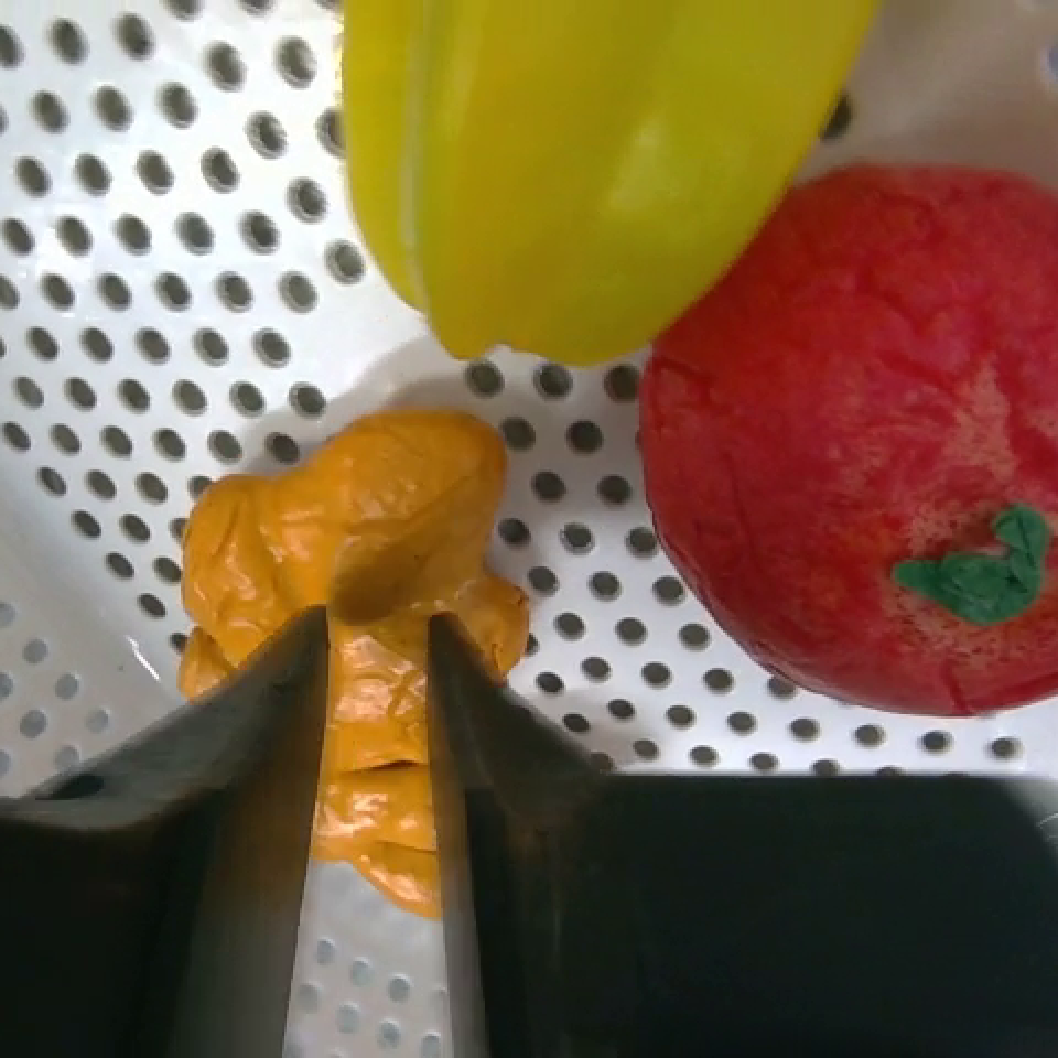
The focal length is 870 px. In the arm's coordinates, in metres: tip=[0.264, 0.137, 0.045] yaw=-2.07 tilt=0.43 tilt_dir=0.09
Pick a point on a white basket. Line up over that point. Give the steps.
White basket: pixel (27, 274)
Going straight down, the gripper lands at: (382, 615)
Gap right in the picture ≈ -0.078 m
Gap up in the picture ≈ 0.050 m
Picture right, in the arm's axes = (cos(yaw), sin(yaw)) = (cos(-2.07), sin(-2.07)) = (-0.479, -0.878)
Picture up, in the arm's axes = (-sin(yaw), cos(yaw)) = (0.878, -0.479)
Move = gap right × picture right + gap up × picture up = -0.078 × (-0.479, -0.878) + 0.050 × (0.878, -0.479) = (0.081, 0.045) m
Goal = tip + move = (0.264, 0.137) + (0.081, 0.045) = (0.345, 0.182) m
Distance to move = √(0.081² + 0.045²) = 0.093 m
Already lined up (within 0.02 m)? 0.093 ≥ 0.02, so no
